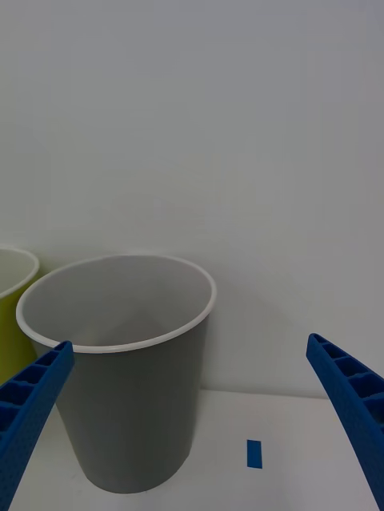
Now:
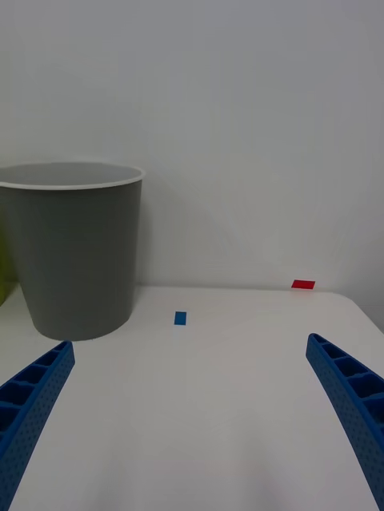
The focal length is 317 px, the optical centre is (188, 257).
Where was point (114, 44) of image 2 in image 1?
[177, 124]
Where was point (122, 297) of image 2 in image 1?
[184, 435]
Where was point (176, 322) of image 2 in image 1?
[249, 463]
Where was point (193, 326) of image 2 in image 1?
[270, 468]
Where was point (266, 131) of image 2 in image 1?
[371, 219]
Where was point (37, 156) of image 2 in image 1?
[85, 248]
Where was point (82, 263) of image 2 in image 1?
[136, 418]
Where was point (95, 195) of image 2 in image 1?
[156, 350]
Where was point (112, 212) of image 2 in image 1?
[176, 361]
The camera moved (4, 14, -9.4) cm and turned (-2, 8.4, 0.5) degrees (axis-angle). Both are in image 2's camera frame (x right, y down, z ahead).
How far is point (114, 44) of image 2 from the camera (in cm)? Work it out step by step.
In image 1: (177, 124)
Lens distortion: too large to triangulate
Depth by eye ≈ 44.8 cm
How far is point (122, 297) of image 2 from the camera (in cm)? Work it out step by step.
In image 1: (184, 435)
Lens distortion: small
Corrected for the turn = (184, 435) rotated by (2, -8.4, -0.5) degrees = (139, 423)
Disparity in y = 423 - 297 = 126 px
Pixels from centre = 423 - 257 = 166 px
Depth = (focal length * move down - pixels from centre * move ahead) / disparity = (317 * 14 - 166 * (-9.4)) / 126 = (4438 - (-1560.4)) / 126 = 5998.4 / 126 = 47.6 cm
